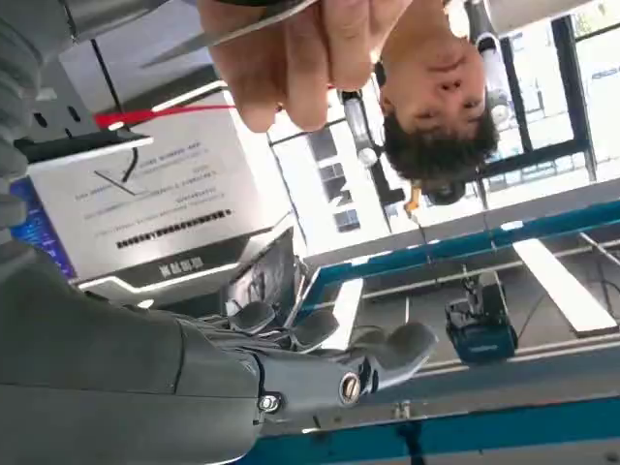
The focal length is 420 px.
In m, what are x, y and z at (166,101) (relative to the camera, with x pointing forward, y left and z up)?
(5.437, 1.876, 1.713)

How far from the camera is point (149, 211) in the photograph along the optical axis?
5.847 metres

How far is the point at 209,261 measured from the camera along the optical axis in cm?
585.8

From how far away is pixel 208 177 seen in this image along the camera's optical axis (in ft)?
18.346

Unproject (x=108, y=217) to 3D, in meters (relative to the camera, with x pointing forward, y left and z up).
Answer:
(5.988, 2.910, 0.217)

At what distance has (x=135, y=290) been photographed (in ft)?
20.289

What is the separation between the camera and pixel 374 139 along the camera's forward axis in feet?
6.286

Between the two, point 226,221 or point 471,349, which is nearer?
point 471,349

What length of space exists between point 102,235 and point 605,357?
6.087 m

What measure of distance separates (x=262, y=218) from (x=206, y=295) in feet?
4.693

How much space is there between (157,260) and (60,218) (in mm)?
1618

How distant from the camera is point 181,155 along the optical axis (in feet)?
18.304

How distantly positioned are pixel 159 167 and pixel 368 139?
4440 millimetres

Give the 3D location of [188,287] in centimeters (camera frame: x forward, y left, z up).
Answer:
(601.7, 175.3, -78.9)

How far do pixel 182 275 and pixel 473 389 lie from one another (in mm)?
4760

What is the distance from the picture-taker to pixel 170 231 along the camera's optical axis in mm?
5865

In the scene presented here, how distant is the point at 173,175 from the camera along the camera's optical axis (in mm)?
5665

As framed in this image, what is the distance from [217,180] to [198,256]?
3.671 ft

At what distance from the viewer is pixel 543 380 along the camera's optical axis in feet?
6.349
